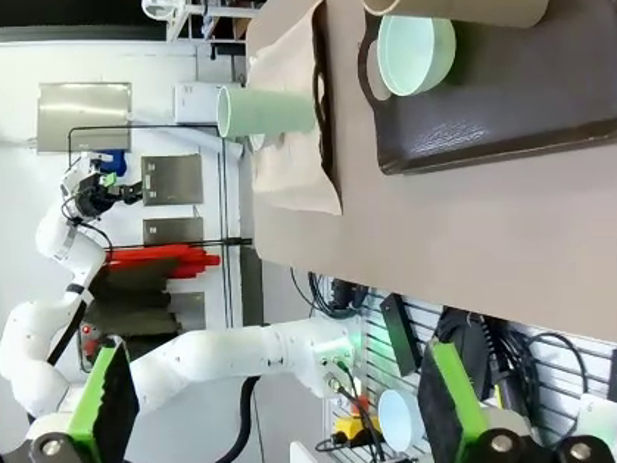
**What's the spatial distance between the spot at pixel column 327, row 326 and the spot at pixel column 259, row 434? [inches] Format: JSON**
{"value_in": 147.9}

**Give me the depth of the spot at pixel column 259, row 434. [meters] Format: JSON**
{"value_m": 4.523}

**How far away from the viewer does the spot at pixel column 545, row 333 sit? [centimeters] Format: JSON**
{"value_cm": 63.6}

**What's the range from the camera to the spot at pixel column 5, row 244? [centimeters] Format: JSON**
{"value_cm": 386.0}

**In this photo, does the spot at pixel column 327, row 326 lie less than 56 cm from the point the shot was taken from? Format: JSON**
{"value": false}

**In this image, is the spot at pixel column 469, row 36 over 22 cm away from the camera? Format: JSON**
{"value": true}

